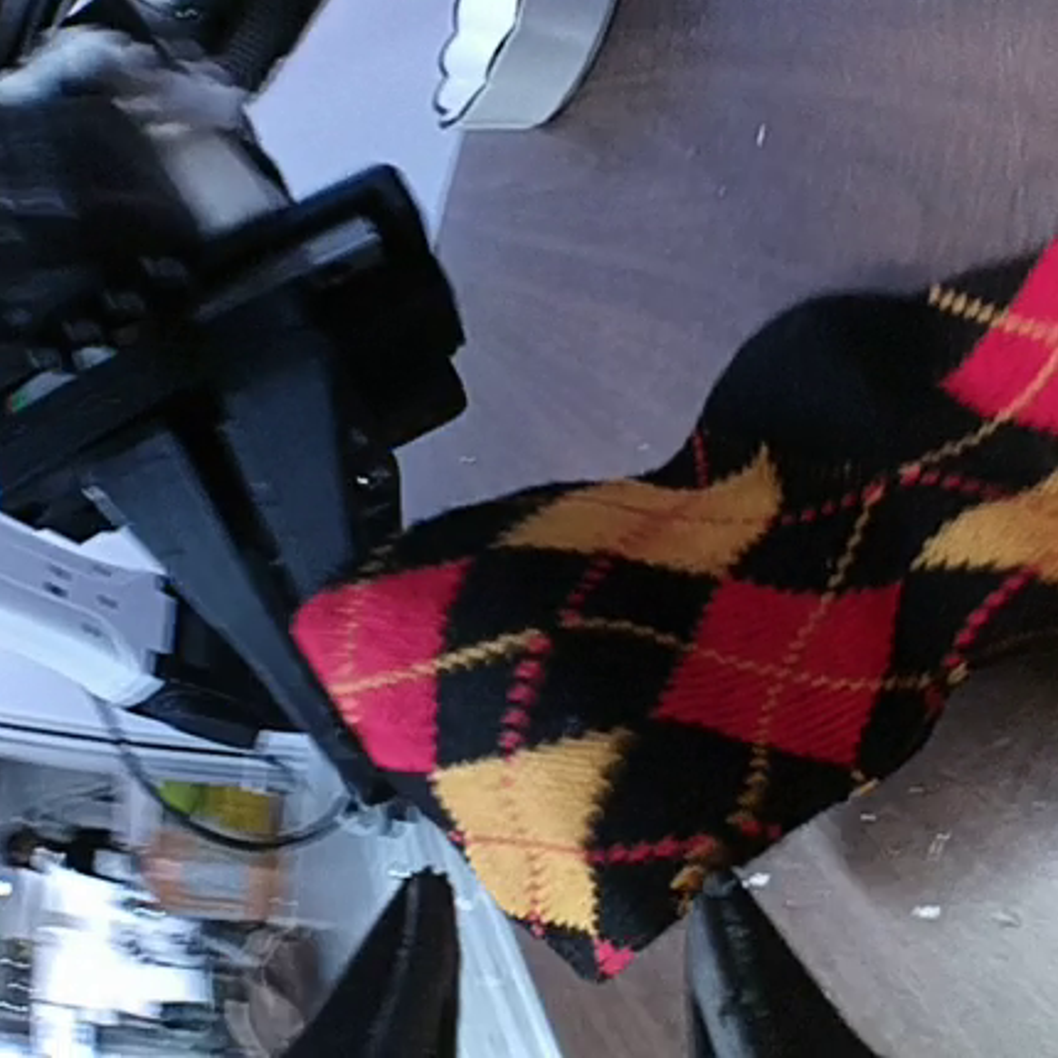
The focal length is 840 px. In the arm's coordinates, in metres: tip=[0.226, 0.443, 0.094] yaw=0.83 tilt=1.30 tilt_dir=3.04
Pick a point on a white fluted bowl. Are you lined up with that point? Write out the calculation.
White fluted bowl: pixel (536, 3)
Going straight down, the gripper lands at: (631, 906)
Error right in the picture: about -0.076 m
Error up in the picture: about 0.311 m
Picture right, in the arm's axes = (cos(yaw), sin(yaw)) = (cos(0.83), sin(0.83)) = (0.675, 0.738)
Picture up, in the arm's axes = (-sin(yaw), cos(yaw)) = (-0.738, 0.675)
Move = error right * picture right + error up * picture up = -0.076 * (0.675, 0.738) + 0.311 * (-0.738, 0.675) = (-0.281, 0.154) m
New position = tip + move = (0.226, 0.443) + (-0.281, 0.154) = (-0.055, 0.597) m
Length of the move = sqrt((-0.281)^2 + 0.154^2) = 0.320 m
Lined up (within 0.02 m)? 0.320 >= 0.02, so no
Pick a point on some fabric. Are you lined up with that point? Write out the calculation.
Fabric: pixel (620, 681)
Going straight down, the gripper lands at: (631, 906)
Error right in the picture: about 0.000 m
Error up in the picture: about 0.030 m
Picture right, in the arm's axes = (cos(yaw), sin(yaw)) = (cos(0.83), sin(0.83)) = (0.675, 0.738)
Picture up, in the arm's axes = (-sin(yaw), cos(yaw)) = (-0.738, 0.675)
Move = error right * picture right + error up * picture up = 0.000 * (0.675, 0.738) + 0.030 * (-0.738, 0.675) = (-0.022, 0.020) m
New position = tip + move = (0.226, 0.443) + (-0.022, 0.020) = (0.204, 0.463) m
Length of the move = sqrt((-0.022)^2 + 0.020^2) = 0.030 m
Lined up (within 0.02 m)? 0.030 >= 0.02, so no
